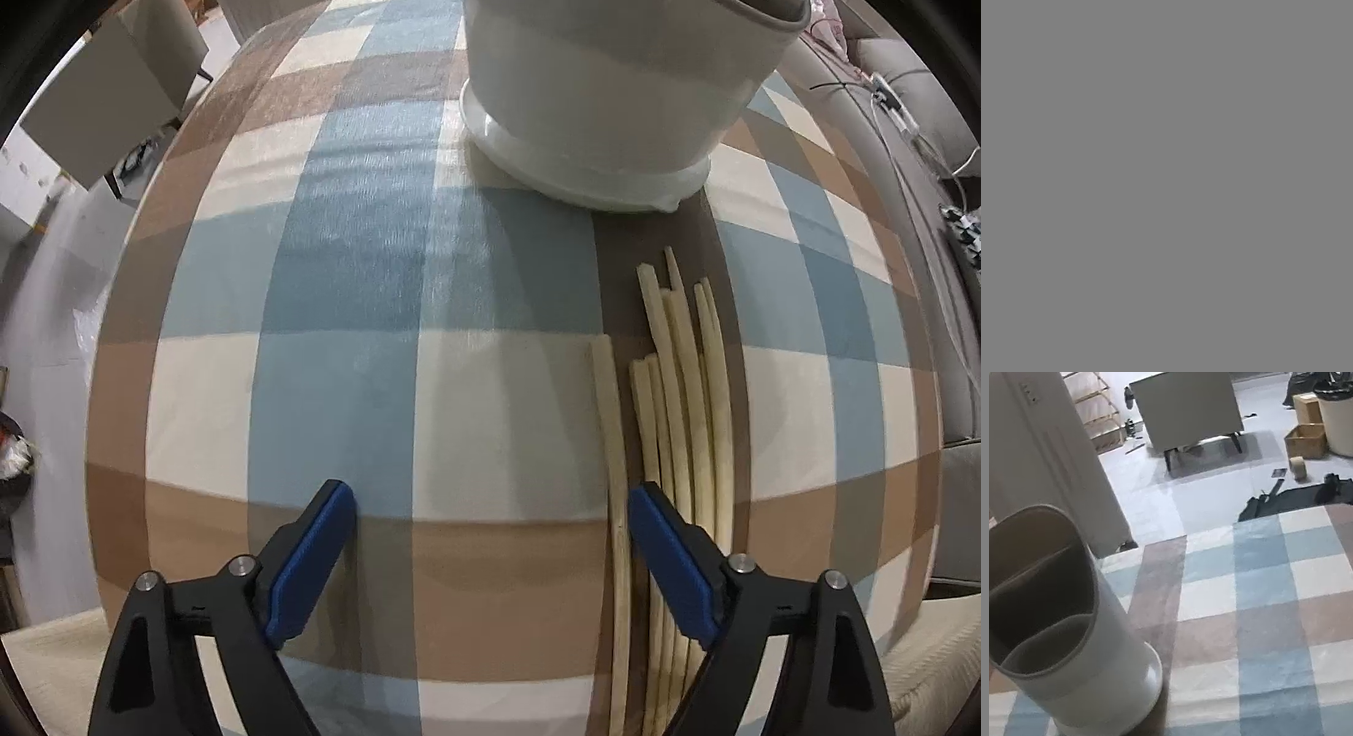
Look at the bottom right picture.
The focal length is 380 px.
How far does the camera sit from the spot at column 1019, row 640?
I'd estimate 282 mm.

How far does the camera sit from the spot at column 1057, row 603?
I'd estimate 290 mm.

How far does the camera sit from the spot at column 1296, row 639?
I'd estimate 317 mm.

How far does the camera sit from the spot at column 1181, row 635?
I'd estimate 372 mm.

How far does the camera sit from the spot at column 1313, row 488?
I'd estimate 1036 mm.

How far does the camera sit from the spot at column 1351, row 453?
I'd estimate 1367 mm.

